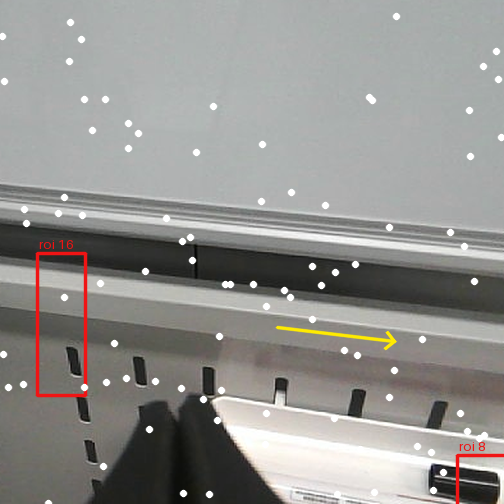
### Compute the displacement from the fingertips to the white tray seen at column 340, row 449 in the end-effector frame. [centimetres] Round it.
right: 9 cm / down: 14 cm / forward: 19 cm

